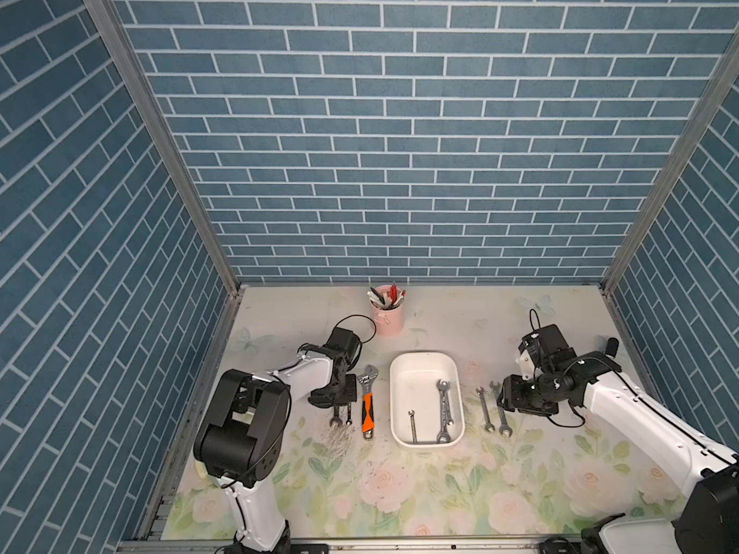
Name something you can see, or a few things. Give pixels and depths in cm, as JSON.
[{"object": "orange black adjustable wrench", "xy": [371, 373], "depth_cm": 101.9}, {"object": "pink pen cup", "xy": [384, 322], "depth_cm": 104.5}]
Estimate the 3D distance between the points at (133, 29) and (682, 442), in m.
1.132
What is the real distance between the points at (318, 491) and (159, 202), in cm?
74.8
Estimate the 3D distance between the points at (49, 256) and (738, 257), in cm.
123.2
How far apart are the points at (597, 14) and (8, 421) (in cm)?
117.4
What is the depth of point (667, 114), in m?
0.875
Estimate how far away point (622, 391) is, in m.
0.548
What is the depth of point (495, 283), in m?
1.275
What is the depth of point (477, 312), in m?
1.165
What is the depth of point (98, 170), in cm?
72.6
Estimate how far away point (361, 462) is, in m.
0.880
